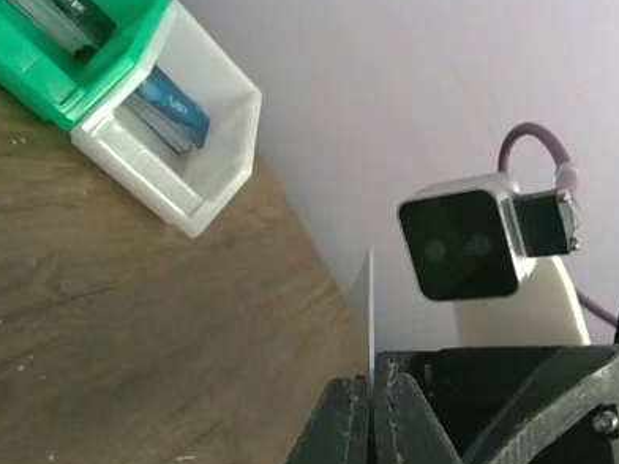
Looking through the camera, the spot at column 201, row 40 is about 56.3 centimeters away.
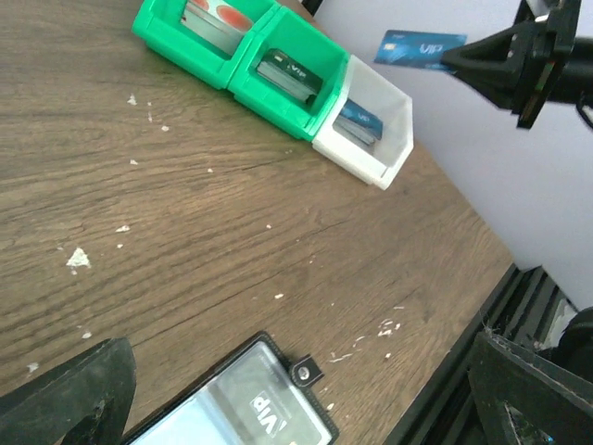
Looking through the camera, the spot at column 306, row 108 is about 53.8 centimeters away.
